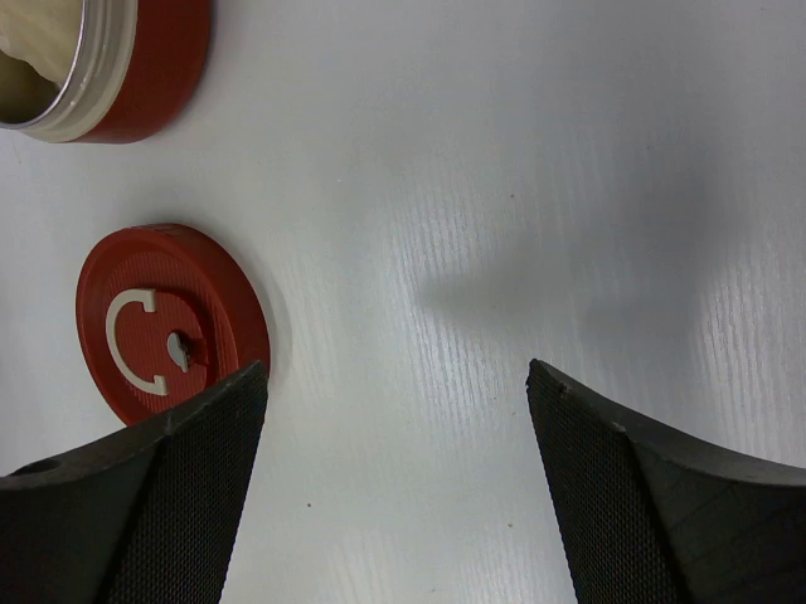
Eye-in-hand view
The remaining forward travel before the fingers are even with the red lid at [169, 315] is 0.07 m.
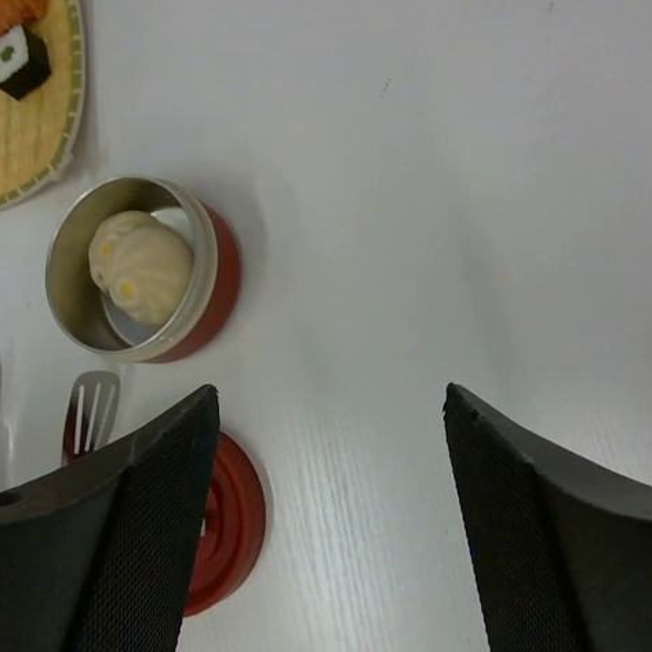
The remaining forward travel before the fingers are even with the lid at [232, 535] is 0.03 m.
